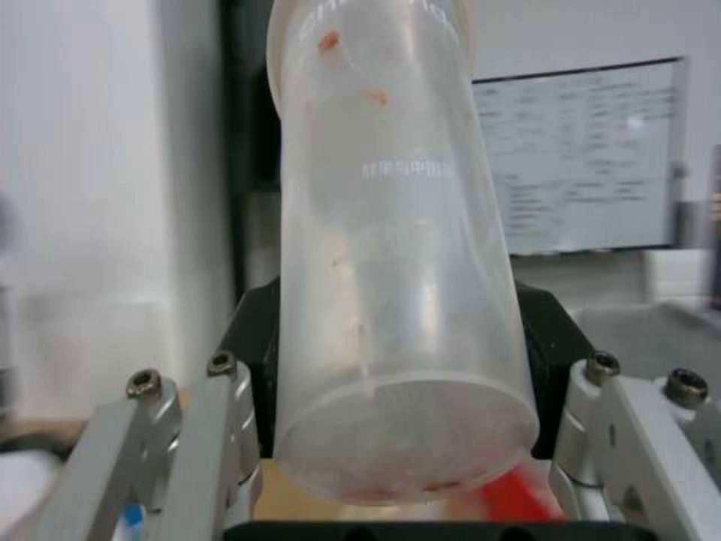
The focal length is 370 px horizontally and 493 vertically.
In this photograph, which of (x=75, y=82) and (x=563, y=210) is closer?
(x=75, y=82)

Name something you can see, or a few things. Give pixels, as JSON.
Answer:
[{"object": "clear plastic cup", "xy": [391, 248]}]

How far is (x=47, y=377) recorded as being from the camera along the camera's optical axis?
0.880m

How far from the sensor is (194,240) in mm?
853

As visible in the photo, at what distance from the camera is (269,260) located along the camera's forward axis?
1081mm

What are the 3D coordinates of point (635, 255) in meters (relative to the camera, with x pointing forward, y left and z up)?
(2.323, -1.763, 0.076)

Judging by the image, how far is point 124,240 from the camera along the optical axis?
0.807 m

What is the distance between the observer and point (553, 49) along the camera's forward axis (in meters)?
2.148

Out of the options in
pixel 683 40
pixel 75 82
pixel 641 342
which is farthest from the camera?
pixel 683 40

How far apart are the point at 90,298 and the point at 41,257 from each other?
13.6cm

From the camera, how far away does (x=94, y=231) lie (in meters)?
0.814

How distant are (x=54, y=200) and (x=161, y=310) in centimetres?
33.1

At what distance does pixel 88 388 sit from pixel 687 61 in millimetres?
2963

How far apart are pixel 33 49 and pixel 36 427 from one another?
637 mm

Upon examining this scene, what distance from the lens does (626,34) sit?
6.785 feet

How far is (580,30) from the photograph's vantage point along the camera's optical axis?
6.911 feet

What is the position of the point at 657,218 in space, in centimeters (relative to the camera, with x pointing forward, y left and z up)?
(213.7, -175.7, 23.4)

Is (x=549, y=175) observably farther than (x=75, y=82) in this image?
Yes
